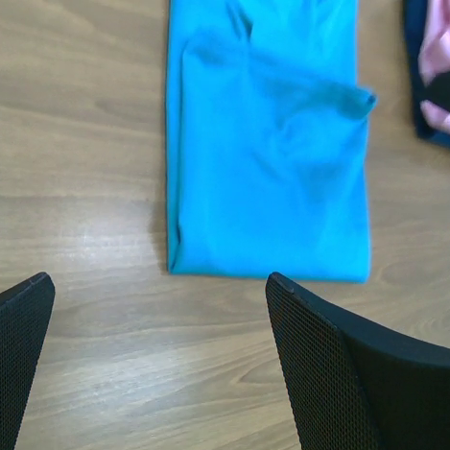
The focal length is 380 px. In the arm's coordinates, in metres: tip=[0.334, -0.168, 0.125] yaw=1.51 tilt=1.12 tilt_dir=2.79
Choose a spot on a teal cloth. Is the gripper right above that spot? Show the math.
Teal cloth: pixel (268, 109)
Spot straight below the gripper: (76, 288)
Gap right in the image ~ 0.155 m
Gap up in the image ~ 0.154 m
Image right, in the arm's axes = (cos(yaw), sin(yaw)) = (cos(1.51), sin(1.51)) = (0.061, 0.998)
Image up, in the arm's axes = (-sin(yaw), cos(yaw)) = (-0.998, 0.061)
Move = gap right * image right + gap up * image up = 0.155 * (0.061, 0.998) + 0.154 * (-0.998, 0.061) = (-0.144, 0.164) m
New position = tip + move = (0.334, -0.168) + (-0.144, 0.164) = (0.190, -0.004) m
Length of the move = sqrt((-0.144)**2 + 0.164**2) = 0.218 m
Lined up (within 0.02 m)? 0.218 >= 0.02, so no
